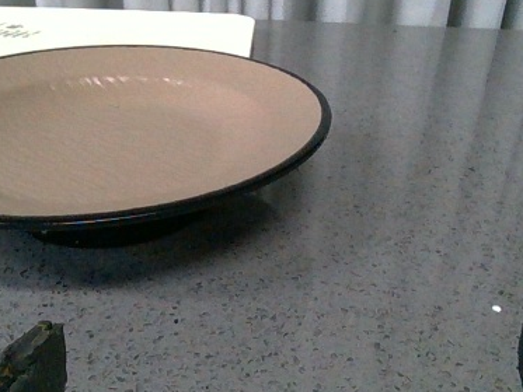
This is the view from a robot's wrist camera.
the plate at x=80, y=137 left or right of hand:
Left.
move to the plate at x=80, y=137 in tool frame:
Left: 96 mm / down: 51 mm / forward: 219 mm.
